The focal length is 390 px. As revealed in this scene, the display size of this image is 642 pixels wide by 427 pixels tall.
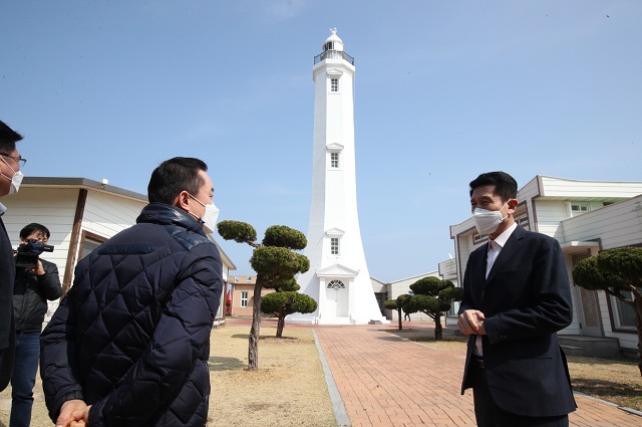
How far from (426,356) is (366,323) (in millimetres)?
14459

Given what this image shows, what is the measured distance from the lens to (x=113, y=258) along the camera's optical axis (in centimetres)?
176

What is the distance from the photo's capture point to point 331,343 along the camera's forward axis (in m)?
13.7

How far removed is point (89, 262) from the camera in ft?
6.07

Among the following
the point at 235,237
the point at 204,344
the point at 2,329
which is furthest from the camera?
the point at 235,237

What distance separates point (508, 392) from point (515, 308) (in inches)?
16.5

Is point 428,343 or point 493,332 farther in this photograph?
point 428,343

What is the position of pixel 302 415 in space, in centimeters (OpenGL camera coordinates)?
(-23, -253, -492)

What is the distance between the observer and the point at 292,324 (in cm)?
2441

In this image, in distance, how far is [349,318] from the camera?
2419cm

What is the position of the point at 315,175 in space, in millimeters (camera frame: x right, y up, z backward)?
(-375, 2593, -26703)

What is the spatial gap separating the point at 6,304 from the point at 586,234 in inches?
529

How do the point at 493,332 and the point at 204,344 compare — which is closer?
the point at 204,344

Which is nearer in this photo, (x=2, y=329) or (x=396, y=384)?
(x=2, y=329)

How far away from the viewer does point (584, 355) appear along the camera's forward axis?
10.5m

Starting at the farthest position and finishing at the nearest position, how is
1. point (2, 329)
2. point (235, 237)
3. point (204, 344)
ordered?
point (235, 237) > point (2, 329) > point (204, 344)

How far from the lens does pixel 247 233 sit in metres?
9.34

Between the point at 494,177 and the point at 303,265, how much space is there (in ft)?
25.5

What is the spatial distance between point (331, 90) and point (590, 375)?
23447 mm

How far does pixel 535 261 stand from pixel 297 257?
25.4 ft

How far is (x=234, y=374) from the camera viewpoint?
24.9 feet

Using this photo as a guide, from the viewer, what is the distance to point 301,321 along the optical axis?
25000 mm

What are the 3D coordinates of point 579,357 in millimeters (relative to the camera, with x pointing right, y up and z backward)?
(6808, -3781, -10344)
